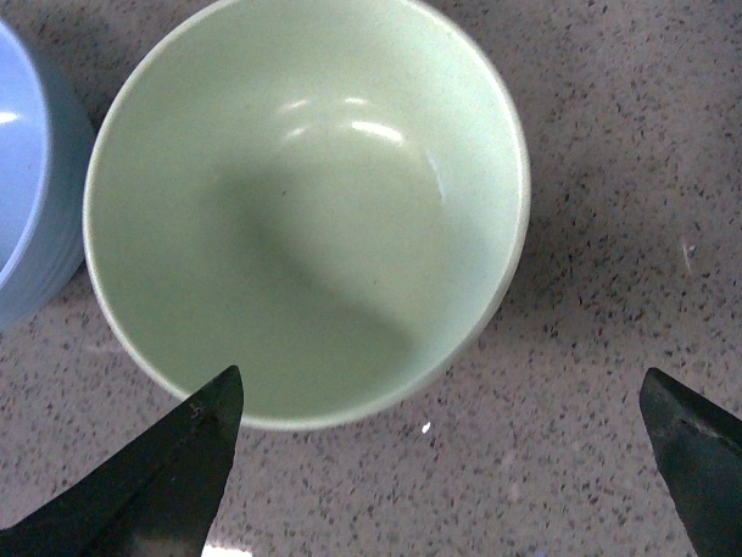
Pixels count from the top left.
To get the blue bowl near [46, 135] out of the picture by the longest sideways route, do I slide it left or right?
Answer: right
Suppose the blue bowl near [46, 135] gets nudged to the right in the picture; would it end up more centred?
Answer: yes
